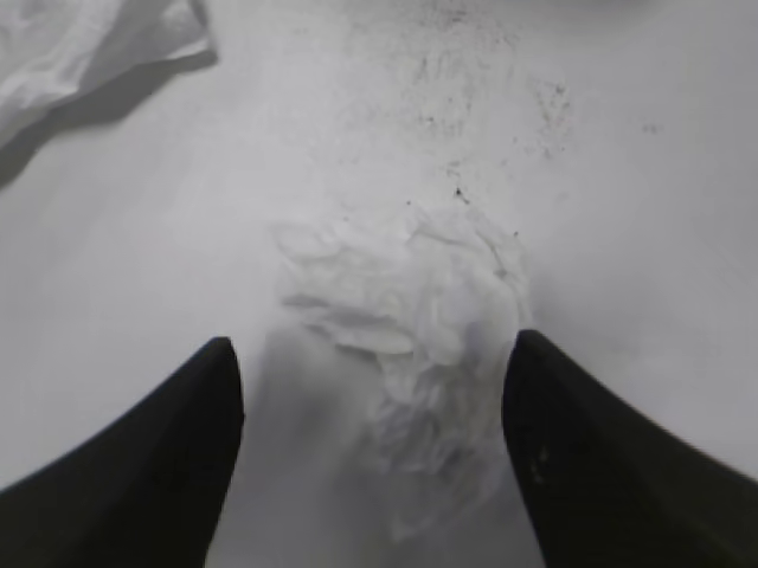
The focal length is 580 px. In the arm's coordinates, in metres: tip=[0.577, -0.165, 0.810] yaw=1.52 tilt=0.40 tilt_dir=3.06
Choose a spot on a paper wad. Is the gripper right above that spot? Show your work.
Paper wad: at (409, 312)
Where the gripper would land: (372, 362)
Error right in the picture ≈ 0.008 m
Error up in the picture ≈ 0.013 m
Picture right, in the arm's axes = (cos(yaw), sin(yaw)) = (cos(1.52), sin(1.52)) = (0.051, 0.999)
Picture up, in the arm's axes = (-sin(yaw), cos(yaw)) = (-0.999, 0.051)
Move = error right · picture right + error up · picture up = 0.008 · (0.051, 0.999) + 0.013 · (-0.999, 0.051) = (-0.013, 0.009) m
Goal = tip + move = (0.577, -0.165) + (-0.013, 0.009) = (0.564, -0.156) m
Length of the move = √((-0.013)² + 0.009²) = 0.016 m
Lined up (within 0.02 m)? 0.016 < 0.02, so yes
